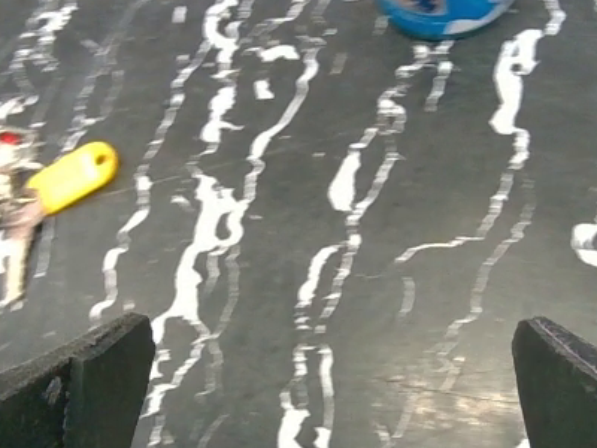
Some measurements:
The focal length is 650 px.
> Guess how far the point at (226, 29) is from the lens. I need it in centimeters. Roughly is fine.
Depth: 32 cm.
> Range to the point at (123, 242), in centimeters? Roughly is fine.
The point at (123, 242) sits about 29 cm away.
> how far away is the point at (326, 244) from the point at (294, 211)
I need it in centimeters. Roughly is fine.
approx 2 cm
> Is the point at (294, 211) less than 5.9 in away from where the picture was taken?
Nope.
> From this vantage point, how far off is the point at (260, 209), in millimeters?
277 mm or so.
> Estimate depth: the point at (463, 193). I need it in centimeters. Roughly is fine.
About 25 cm from the camera.
